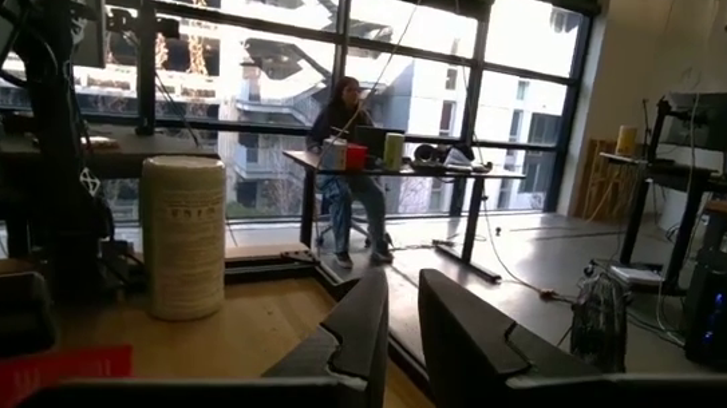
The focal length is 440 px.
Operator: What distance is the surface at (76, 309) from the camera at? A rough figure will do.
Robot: 59 cm
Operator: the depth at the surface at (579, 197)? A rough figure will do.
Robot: 476 cm
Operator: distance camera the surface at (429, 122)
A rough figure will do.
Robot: 408 cm
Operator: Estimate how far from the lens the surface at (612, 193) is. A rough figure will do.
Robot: 477 cm
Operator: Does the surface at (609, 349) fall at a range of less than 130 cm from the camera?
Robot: no
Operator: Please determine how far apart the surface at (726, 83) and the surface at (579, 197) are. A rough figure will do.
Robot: 171 cm
